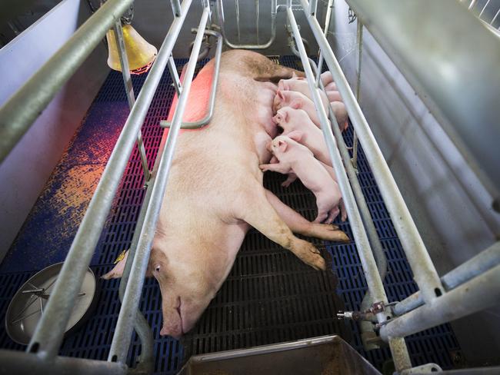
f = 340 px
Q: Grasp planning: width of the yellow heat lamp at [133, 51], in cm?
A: About 19.2 cm.
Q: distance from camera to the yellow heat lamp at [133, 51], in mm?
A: About 1213 mm.
